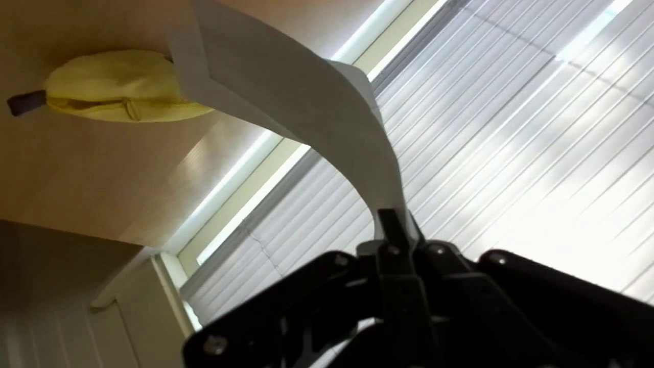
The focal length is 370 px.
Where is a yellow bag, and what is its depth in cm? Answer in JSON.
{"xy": [114, 86], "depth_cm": 40.1}
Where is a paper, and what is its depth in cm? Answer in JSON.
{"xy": [332, 110], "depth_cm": 17.2}
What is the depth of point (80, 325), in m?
0.80
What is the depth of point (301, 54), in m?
0.17
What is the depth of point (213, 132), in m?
0.60
